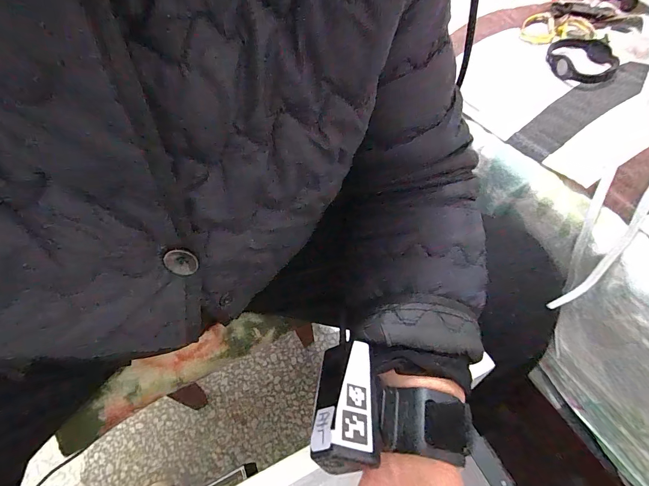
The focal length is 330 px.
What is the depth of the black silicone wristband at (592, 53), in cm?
33.8
